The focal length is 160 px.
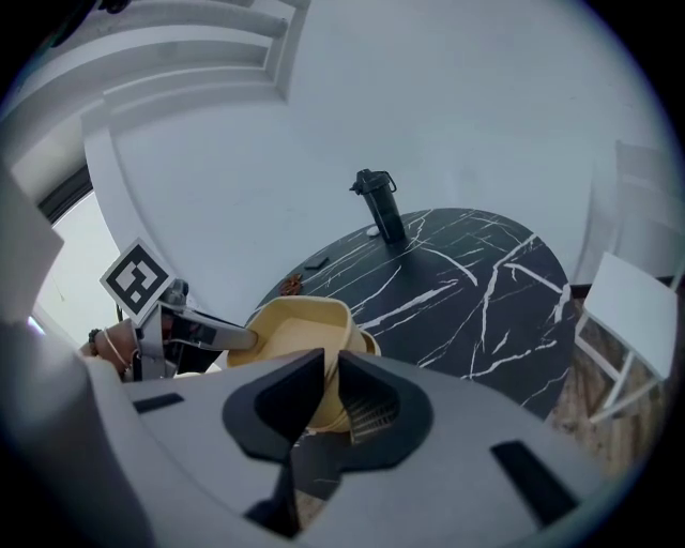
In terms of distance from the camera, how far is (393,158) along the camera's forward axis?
0.658 meters

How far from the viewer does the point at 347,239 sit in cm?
69.8

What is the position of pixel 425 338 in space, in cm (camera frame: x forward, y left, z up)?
(17.9, -11.1, -8.2)

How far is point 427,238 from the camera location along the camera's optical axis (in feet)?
1.238

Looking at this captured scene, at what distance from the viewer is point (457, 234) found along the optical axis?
0.320 meters

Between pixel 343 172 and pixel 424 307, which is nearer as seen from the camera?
pixel 424 307

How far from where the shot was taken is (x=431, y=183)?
2.102ft

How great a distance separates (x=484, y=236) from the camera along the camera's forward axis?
0.266 m

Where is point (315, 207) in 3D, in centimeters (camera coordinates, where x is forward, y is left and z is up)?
(78.6, 11.1, 33.8)

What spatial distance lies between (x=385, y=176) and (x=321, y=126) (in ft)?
2.225

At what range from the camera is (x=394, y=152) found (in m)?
0.637

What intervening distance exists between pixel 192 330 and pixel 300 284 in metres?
0.388

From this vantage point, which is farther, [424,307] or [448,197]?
[448,197]

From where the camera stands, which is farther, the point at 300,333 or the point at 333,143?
the point at 333,143

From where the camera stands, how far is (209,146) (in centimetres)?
43.8

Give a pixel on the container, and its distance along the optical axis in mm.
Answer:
(294, 328), 185 mm

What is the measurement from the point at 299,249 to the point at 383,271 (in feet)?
1.594

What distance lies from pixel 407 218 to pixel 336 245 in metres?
0.308
